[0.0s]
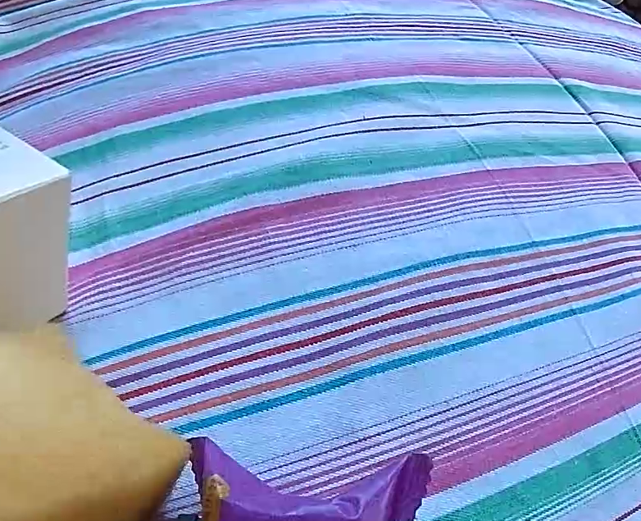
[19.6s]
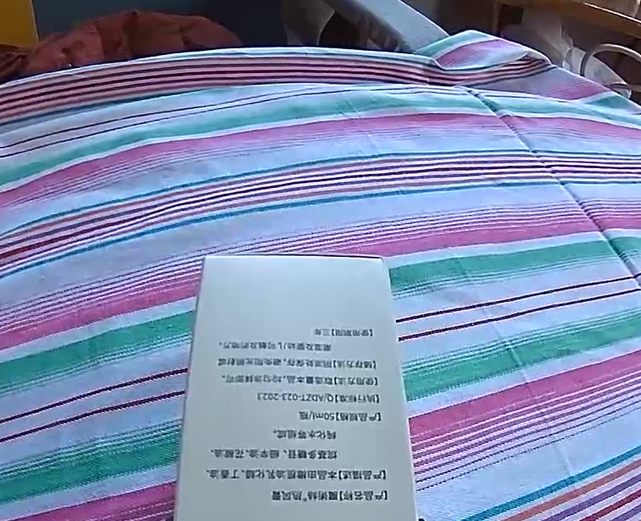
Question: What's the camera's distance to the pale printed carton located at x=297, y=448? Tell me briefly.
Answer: Its depth is about 9.7 cm.

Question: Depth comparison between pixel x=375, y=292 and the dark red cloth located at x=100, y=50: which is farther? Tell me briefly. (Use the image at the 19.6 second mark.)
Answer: Probably the dark red cloth located at x=100, y=50.

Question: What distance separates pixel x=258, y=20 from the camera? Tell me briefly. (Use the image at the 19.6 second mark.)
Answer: That's 73.6 cm.

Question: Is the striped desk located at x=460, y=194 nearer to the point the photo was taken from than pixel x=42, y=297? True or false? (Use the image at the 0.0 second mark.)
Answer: false

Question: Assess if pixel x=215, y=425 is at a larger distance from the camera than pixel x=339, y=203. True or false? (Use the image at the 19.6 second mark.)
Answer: false

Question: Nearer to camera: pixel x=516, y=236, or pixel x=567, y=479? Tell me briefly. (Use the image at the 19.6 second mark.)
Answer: Pretty sure it's pixel x=567, y=479.

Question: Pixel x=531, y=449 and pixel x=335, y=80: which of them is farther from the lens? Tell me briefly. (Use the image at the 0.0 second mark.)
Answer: Pixel x=335, y=80 is the farther one.

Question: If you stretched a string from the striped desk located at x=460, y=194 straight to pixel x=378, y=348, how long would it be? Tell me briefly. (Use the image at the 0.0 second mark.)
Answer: My estimate is 7.9 cm.

